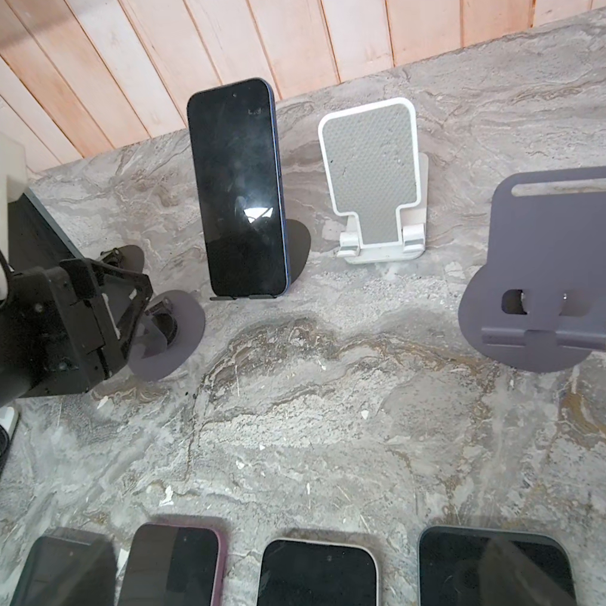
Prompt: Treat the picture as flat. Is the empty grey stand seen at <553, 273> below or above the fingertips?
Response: In the picture, the empty grey stand seen at <553, 273> is above the fingertips.

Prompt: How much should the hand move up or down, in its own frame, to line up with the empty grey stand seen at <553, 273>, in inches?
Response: The up/down offset of the empty grey stand seen at <553, 273> from the tool axis, in the end effector's frame, is 0.9 inches up.

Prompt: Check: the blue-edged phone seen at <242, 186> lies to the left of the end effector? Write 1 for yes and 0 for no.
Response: 1

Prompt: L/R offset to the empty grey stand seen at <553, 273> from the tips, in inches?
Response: Roughly 5.2 inches to the right.

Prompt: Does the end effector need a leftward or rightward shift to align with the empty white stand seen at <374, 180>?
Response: It's right for the empty white stand seen at <374, 180>.

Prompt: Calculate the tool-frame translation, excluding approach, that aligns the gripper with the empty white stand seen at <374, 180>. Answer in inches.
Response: Aligning the claw with the empty white stand seen at <374, 180> in gripper coordinates takes 2.3 inches to the right and 2.0 inches up.

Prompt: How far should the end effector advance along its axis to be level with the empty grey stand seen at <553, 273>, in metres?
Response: Approx. 0.131 metres.

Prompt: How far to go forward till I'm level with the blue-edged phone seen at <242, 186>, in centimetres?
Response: Approximately 25.9 centimetres.

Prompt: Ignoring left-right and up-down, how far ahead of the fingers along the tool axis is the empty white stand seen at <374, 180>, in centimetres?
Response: Roughly 24.1 centimetres.

